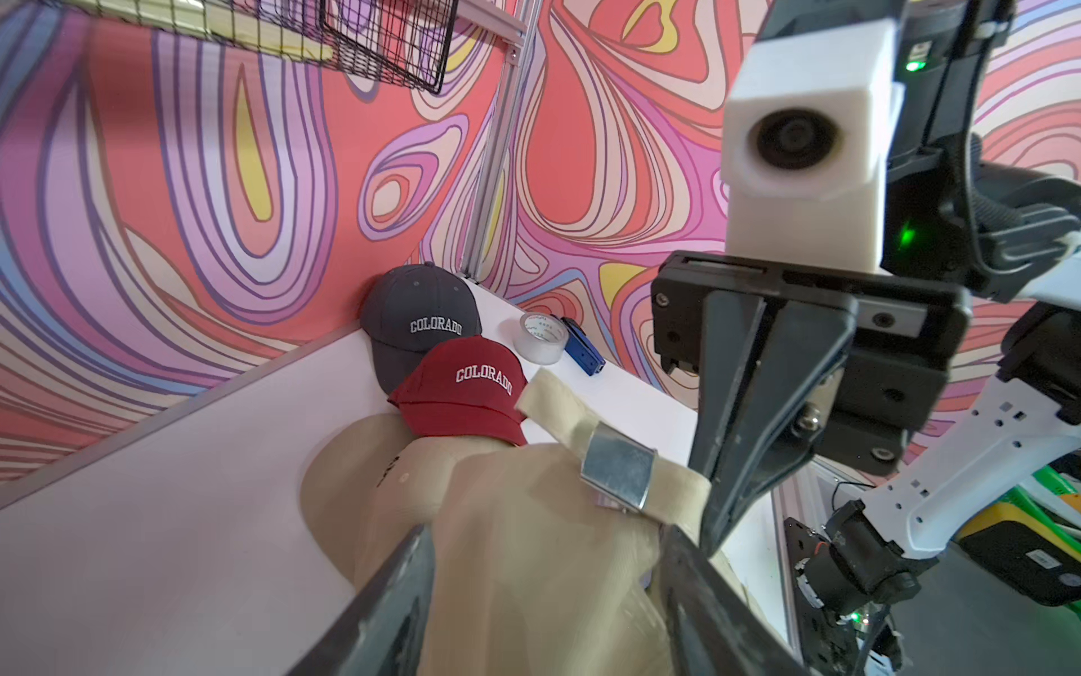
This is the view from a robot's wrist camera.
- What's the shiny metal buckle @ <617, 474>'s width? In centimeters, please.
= 2.0
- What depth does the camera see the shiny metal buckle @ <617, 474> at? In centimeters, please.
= 10.9
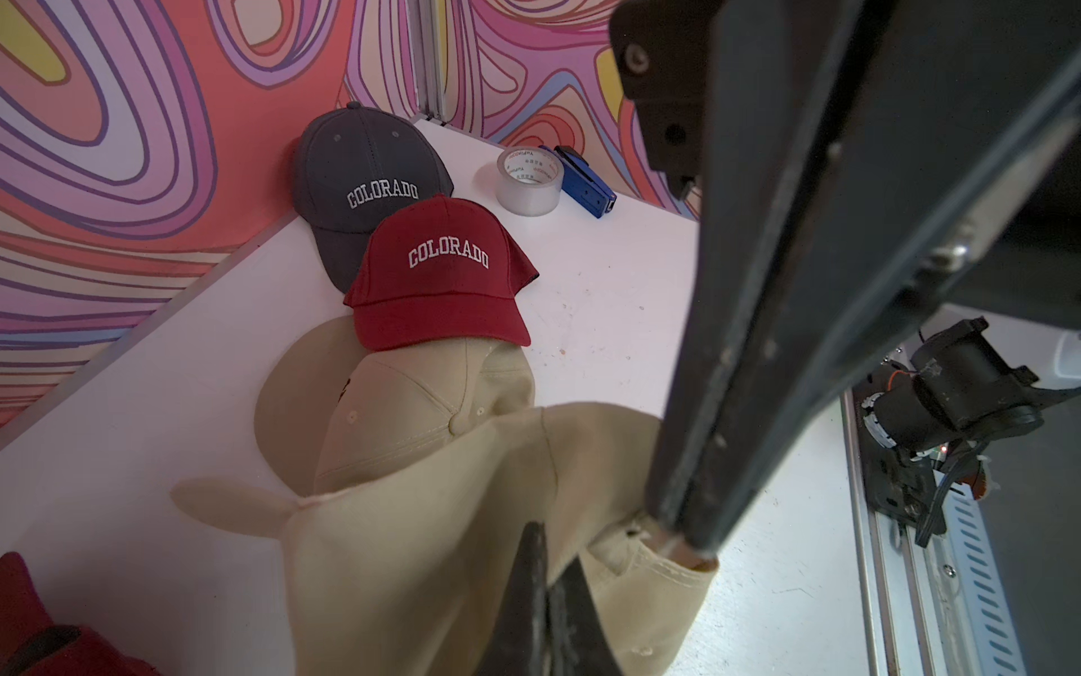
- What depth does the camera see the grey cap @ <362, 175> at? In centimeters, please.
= 42.7
